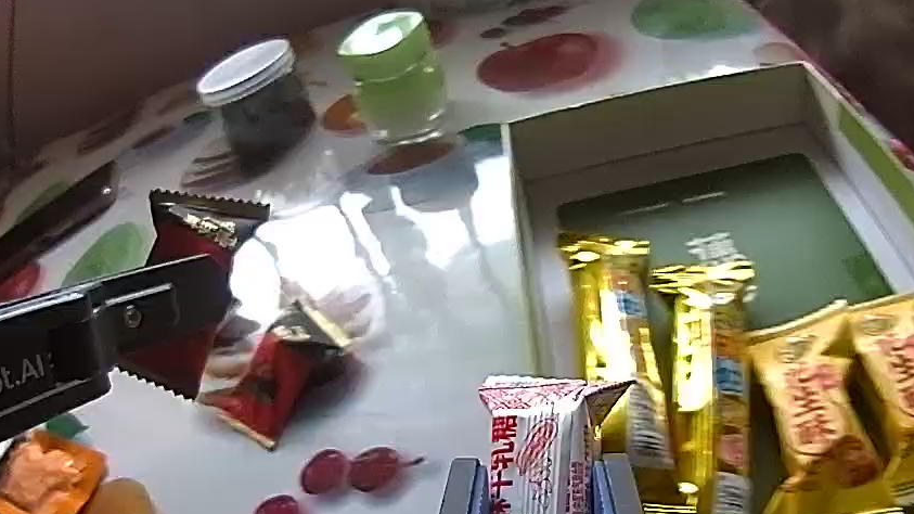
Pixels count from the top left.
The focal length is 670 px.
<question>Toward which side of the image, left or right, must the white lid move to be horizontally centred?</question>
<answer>right</answer>
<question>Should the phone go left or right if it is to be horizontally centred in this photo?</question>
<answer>right</answer>
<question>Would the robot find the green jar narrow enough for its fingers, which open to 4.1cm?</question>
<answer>no</answer>
